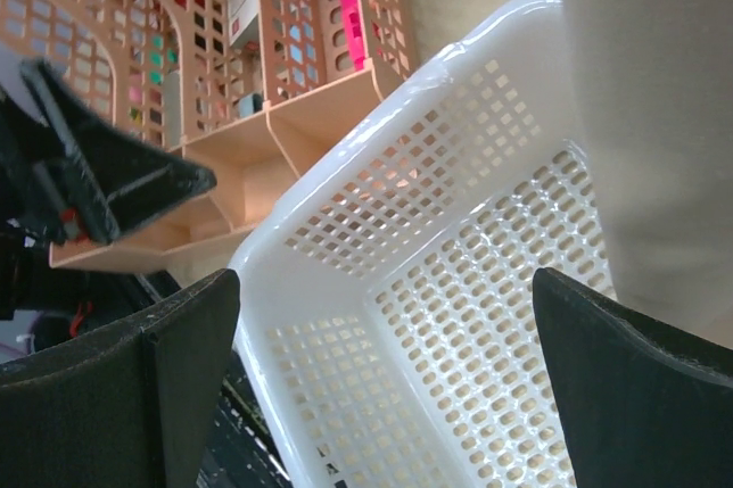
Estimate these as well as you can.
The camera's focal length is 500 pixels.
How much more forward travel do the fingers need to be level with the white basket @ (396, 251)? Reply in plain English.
Depth-wise, along the approach, the white basket @ (396, 251) lies in front of the fingers by 12.1 centimetres.
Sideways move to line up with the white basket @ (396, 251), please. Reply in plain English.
Relative to the jaws, the side-to-side position of the white basket @ (396, 251) is 0.6 centimetres to the right.
